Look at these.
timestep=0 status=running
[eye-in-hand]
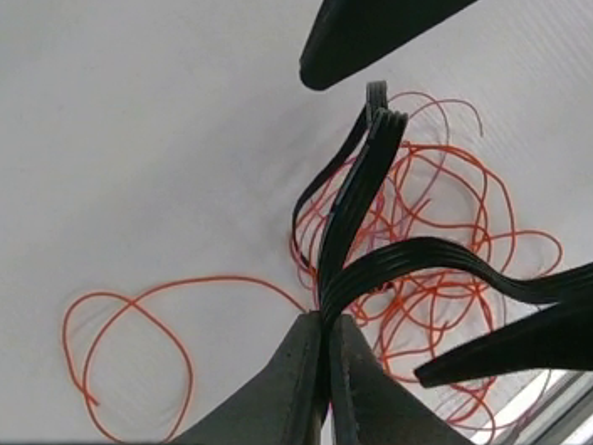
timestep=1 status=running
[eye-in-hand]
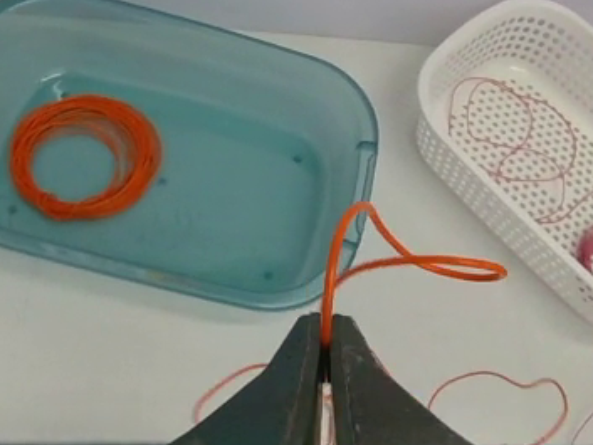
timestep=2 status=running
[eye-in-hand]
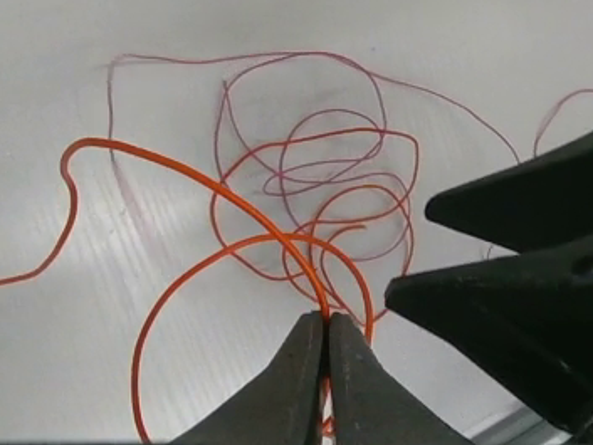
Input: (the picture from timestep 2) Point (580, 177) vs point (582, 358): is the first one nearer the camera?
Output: No
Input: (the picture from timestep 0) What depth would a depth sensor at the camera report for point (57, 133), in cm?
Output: It's roughly 39 cm from the lens.
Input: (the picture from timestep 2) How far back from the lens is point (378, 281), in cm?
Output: It's 41 cm away.
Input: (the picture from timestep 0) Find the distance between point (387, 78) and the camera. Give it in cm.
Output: Close to 40 cm.
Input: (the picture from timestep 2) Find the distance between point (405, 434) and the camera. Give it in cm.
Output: The depth is 8 cm.
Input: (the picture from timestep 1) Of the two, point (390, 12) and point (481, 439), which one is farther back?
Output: That would be point (390, 12).
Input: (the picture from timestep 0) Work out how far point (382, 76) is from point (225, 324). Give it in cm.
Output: Best guess: 17 cm.
